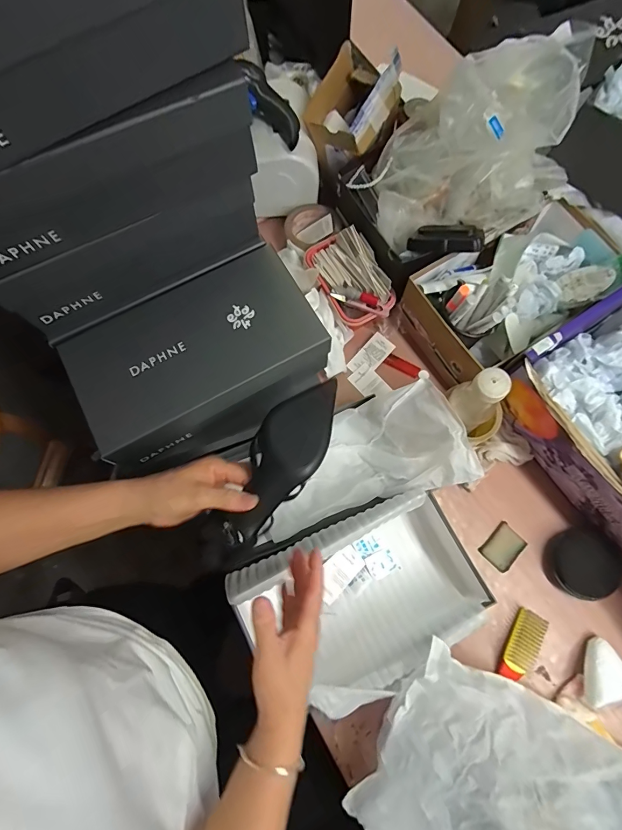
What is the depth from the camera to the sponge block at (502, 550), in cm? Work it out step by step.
Edges: (517, 533), (491, 565)
Actual size across the view ≈ 6.1 cm
Size in the image = √((517 - 491)² + (565 - 533)²) = 41 px
Focal length ≈ 400 px
Depth = focal length · actual size / size in the image = 400 · 6.1 / 41 = 59.5 cm
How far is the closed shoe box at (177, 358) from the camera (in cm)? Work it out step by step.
Edges: (88, 426), (316, 316)
Actual size across the view ≈ 33.6 cm
Size in the image = √((316 - 88)² + (426 - 316)²) = 253 px
Depth = focal length · actual size / size in the image = 400 · 33.6 / 253 = 53.1 cm
